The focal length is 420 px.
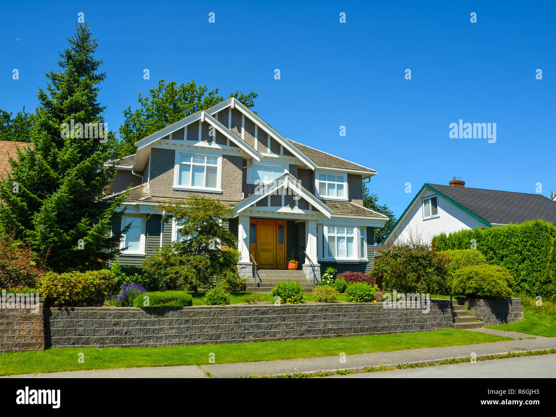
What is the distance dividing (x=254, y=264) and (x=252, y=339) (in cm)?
724

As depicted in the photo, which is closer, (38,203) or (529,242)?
(38,203)

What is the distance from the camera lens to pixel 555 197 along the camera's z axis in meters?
36.0

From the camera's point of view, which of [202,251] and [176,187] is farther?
[176,187]

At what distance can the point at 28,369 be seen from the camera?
8.18m

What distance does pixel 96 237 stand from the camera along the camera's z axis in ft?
41.0

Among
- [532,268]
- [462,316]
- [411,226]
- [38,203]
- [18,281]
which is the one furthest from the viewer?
[411,226]

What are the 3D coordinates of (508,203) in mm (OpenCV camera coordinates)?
(15026, -328, 27367)

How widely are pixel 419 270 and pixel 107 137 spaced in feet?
38.2

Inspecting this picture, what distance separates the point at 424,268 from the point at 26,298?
479 inches

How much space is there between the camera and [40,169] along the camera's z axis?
12668 mm

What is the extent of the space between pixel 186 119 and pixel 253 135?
3886mm

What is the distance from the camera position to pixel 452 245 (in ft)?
75.4

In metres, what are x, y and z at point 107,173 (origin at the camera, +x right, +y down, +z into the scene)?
(-5.66, -1.15, 13.95)

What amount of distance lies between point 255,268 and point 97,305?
23.8 feet

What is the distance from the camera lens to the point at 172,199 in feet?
63.8

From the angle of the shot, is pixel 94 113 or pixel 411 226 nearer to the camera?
pixel 94 113

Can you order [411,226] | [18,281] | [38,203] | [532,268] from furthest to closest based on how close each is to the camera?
1. [411,226]
2. [532,268]
3. [38,203]
4. [18,281]

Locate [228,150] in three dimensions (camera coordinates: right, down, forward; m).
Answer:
(-2.46, -2.86, 20.78)

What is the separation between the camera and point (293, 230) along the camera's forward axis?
851 inches

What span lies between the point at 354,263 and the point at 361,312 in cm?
899

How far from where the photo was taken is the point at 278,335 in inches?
480
